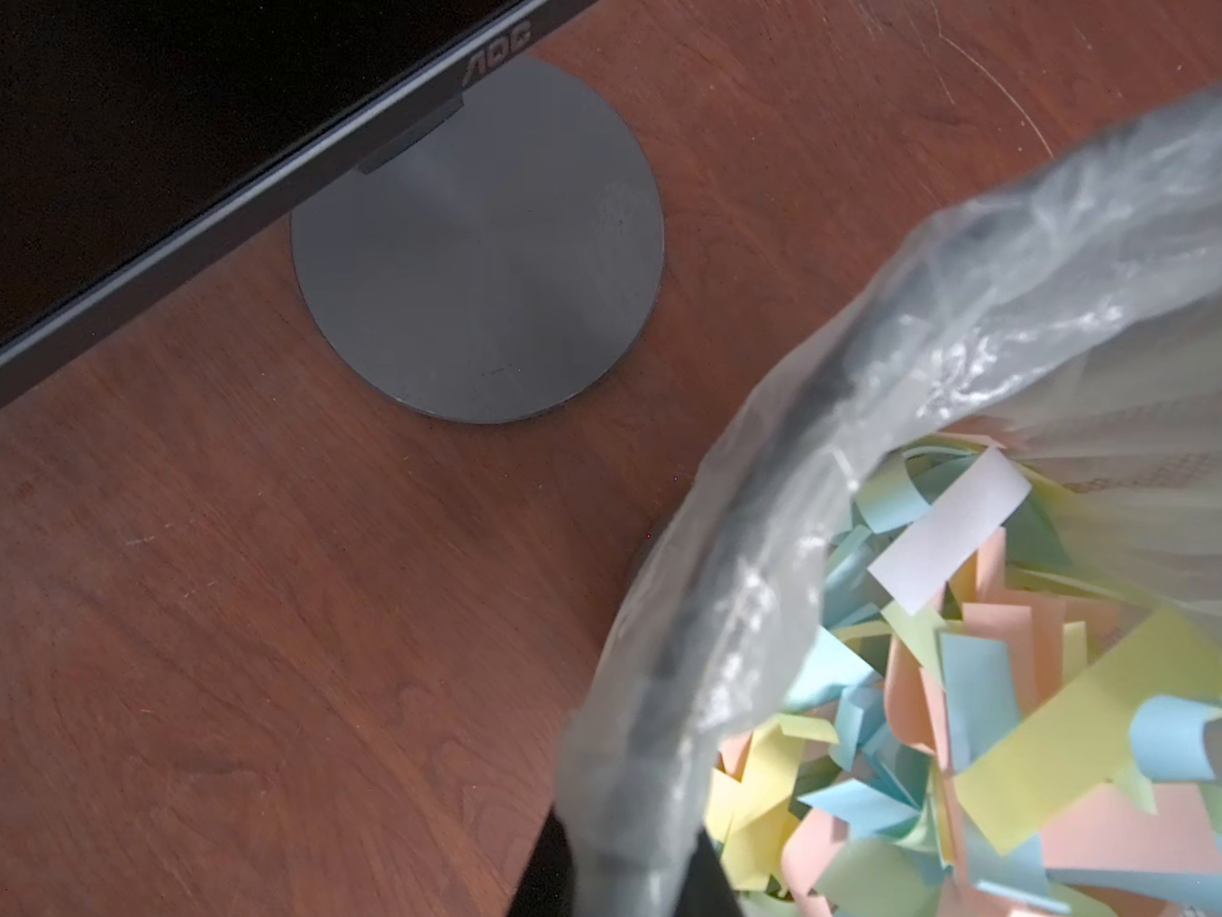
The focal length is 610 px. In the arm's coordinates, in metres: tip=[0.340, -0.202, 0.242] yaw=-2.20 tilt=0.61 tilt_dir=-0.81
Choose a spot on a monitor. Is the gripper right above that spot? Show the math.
Monitor: pixel (72, 88)
Going straight down, the gripper lands at: (632, 792)
Error right in the image ≈ -0.107 m
Error up in the image ≈ 0.120 m
Image right, in the arm's axes = (cos(yaw), sin(yaw)) = (cos(-2.20), sin(-2.20)) = (-0.589, -0.808)
Image up, in the arm's axes = (-sin(yaw), cos(yaw)) = (0.808, -0.589)
Move = error right · image right + error up · image up = -0.107 · (-0.589, -0.808) + 0.120 · (0.808, -0.589) = (0.160, 0.016) m
Target = tip + move = (0.340, -0.202) + (0.160, 0.016) = (0.500, -0.186) m
Distance to move = √(0.160² + 0.016²) = 0.161 m
Lined up (within 0.02 m)? 0.161 ≥ 0.02, so no
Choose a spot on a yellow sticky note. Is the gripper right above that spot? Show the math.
Yellow sticky note: pixel (1063, 753)
Going straight down, the gripper lands at: (632, 792)
Error right in the image ≈ 0.122 m
Error up in the image ≈ -0.016 m (as if seen from straight overhead; perspective puts the point's pixel above the landing spot)
Image right, in the arm's axes = (cos(yaw), sin(yaw)) = (cos(-2.20), sin(-2.20)) = (-0.589, -0.808)
Image up, in the arm's axes = (-sin(yaw), cos(yaw)) = (0.808, -0.589)
Move = error right · image right + error up · image up = 0.122 · (-0.589, -0.808) + (-0.016) · (0.808, -0.589) = (-0.085, -0.089) m
Target = tip + move = (0.340, -0.202) + (-0.085, -0.089) = (0.255, -0.291) m
Distance to move = √((-0.085)² + (-0.089)²) = 0.123 m
Lined up (within 0.02 m)? 0.123 ≥ 0.02, so no
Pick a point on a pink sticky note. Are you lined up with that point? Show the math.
Pink sticky note: pixel (1105, 836)
Going straight down, the gripper lands at: (632, 792)
Error right in the image ≈ 0.133 m
Error up in the image ≈ -0.037 m
Image right, in the arm's axes = (cos(yaw), sin(yaw)) = (cos(-2.20), sin(-2.20)) = (-0.589, -0.808)
Image up, in the arm's axes = (-sin(yaw), cos(yaw)) = (0.808, -0.589)
Move = error right · image right + error up · image up = 0.133 · (-0.589, -0.808) + (-0.037) · (0.808, -0.589) = (-0.108, -0.086) m
Target = tip + move = (0.340, -0.202) + (-0.108, -0.086) = (0.232, -0.288) m
Distance to move = √((-0.108)² + (-0.086)²) = 0.138 m
Lined up (within 0.02 m)? 0.138 ≥ 0.02, so no
